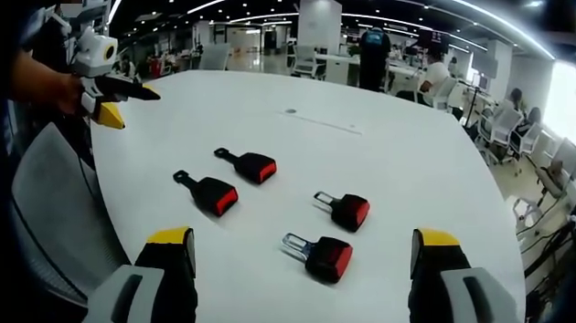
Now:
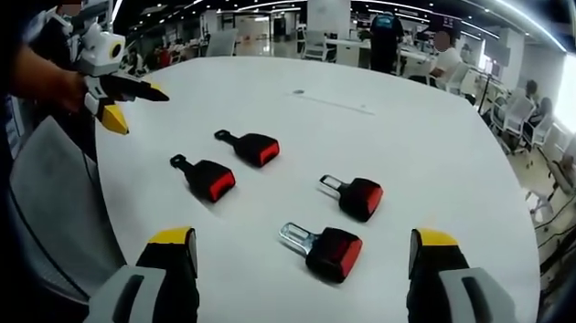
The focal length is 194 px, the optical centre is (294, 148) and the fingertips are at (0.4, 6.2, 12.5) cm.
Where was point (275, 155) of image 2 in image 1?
[273, 173]
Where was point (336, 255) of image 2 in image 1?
[331, 260]
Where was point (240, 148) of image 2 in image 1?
[240, 166]
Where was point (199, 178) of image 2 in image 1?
[204, 194]
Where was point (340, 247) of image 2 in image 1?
[334, 253]
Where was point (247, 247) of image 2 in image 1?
[251, 256]
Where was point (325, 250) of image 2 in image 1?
[321, 255]
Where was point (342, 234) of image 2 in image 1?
[335, 242]
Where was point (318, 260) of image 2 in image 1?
[316, 263]
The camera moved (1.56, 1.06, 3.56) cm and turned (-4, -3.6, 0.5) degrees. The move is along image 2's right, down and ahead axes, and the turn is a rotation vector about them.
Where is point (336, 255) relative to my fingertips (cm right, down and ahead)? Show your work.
Same point in image 1: (331, 260)
Lens distortion: too large to triangulate
Depth ≈ 17.2 cm
Right of the camera ≈ 4.3 cm
Down from the camera ≈ 11.0 cm
Offset = (right, down, depth) − fingertips = (4.3, 11.0, 17.2) − (0.4, 6.2, 12.5) = (3.9, 4.8, 4.7) cm
Would the fingertips close on that exact spot? no
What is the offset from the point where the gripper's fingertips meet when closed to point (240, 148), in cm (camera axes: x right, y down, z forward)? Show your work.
Same point in image 1: (240, 166)
Lens distortion: small
Without the rotation = (240, 166) rotated by (4, 3.6, -0.5) degrees = (253, 153)
Shift in x = 253 − 240 = 13 px
Pixels from centre = 253 − 294 = -41 px
Depth = (focal length × move right − pixels from centre × move ahead) ÷ shift = (194 × 1.56 − (-41) × 3.56) ÷ 13 = (302.64 − (-145.96)) ÷ 13 = 448.6 ÷ 13 = 34.5 cm
Right of the camera ≈ -9.8 cm
Down from the camera ≈ 0.0 cm
Offset = (right, down, depth) − fingertips = (-9.8, 0.0, 34.5) − (0.4, 6.2, 12.5) = (-10.2, -6.2, 22.0) cm
Would the fingertips close on that exact spot? no
